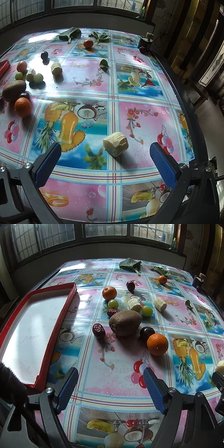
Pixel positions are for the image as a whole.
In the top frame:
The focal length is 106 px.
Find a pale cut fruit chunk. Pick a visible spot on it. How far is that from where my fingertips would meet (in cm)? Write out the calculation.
Where the fingertips would meet: at (106, 142), depth: about 12.9 cm
Pale cut fruit chunk: at (115, 144), depth: about 12.9 cm
Ahead = object depth - fingertip depth = 12.9 - 12.9 = 0.0 cm
Right of the fingertips: about 1.2 cm
Down from the fingertips: about 0.2 cm
Straight-line distance = sqrt(ahead^2 + right^2 + down^2) = sqrt(0.0^2 + 1.2^2 + 0.2^2) = 1.2 cm
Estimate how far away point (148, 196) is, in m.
0.115
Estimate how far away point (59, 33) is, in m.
0.410
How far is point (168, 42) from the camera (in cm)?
97.9
